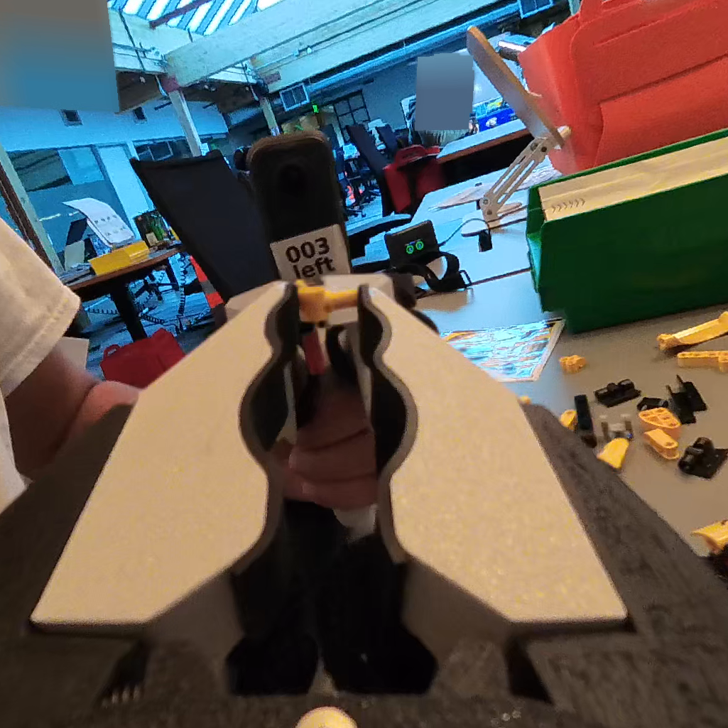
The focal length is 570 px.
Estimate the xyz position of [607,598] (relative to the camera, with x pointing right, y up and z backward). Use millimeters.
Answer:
(28, -27, -68)

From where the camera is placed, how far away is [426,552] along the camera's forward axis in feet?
0.235

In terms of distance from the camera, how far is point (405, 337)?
0.112 meters

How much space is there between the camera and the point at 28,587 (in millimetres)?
66

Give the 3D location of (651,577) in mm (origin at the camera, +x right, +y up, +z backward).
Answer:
(34, -25, -70)

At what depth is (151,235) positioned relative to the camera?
3830 mm

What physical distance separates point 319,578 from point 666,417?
21.4 cm

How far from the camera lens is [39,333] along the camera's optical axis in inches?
14.99

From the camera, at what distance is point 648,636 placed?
0.064 metres

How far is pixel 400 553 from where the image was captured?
71 mm

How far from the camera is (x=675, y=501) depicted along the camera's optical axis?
28.4cm

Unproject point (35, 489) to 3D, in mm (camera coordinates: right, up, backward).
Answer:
(-46, -17, -78)

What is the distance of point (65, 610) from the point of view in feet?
0.208
